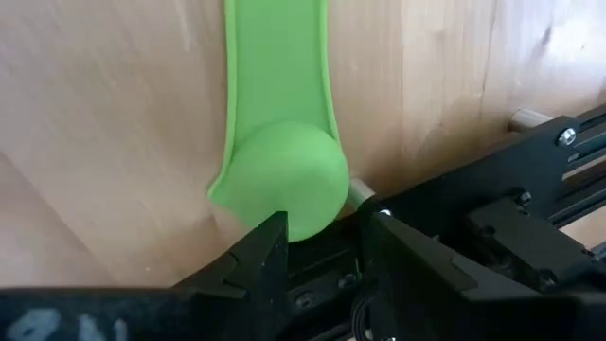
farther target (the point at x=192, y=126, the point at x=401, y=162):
point at x=401, y=162
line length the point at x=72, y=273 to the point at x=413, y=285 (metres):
0.13
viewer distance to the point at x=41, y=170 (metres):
0.10
